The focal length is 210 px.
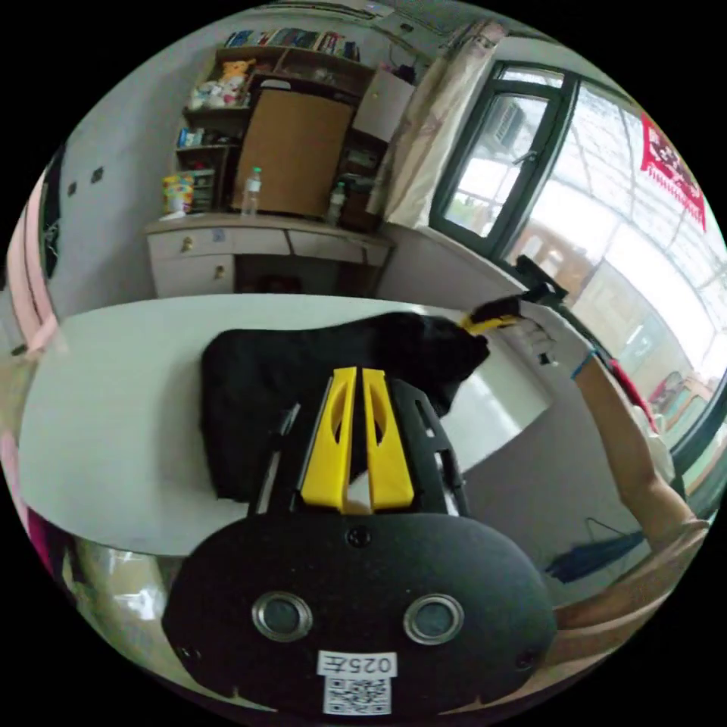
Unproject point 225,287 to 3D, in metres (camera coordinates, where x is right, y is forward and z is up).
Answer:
(-0.902, 1.095, 0.522)

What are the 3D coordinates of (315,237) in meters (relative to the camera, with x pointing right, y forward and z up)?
(-0.324, 1.124, 0.812)

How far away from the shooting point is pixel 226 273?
40.69 inches

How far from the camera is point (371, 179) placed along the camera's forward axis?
108.4 centimetres

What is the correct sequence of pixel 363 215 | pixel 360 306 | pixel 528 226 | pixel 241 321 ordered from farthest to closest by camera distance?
pixel 363 215, pixel 528 226, pixel 360 306, pixel 241 321

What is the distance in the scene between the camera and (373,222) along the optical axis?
134.1cm

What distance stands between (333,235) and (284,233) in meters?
0.305

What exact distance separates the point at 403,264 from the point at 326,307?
3.500 ft

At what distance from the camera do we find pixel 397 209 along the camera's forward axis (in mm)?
979

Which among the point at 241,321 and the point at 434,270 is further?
the point at 434,270

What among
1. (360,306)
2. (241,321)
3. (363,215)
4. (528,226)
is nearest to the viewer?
(241,321)

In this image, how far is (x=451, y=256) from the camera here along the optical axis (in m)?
1.003

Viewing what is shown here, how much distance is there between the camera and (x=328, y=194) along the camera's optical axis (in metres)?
1.099

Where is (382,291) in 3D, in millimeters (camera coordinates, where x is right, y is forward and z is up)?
(105, 1563, 609)

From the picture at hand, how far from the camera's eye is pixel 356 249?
4.251 ft

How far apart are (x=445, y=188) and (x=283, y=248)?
1267 mm

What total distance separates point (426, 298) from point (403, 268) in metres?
0.311

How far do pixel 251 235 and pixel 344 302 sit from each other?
3.079ft

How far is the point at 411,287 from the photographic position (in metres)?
1.301

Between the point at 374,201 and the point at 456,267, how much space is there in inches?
29.60

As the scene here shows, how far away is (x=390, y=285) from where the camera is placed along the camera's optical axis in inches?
57.91

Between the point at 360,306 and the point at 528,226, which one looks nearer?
the point at 360,306
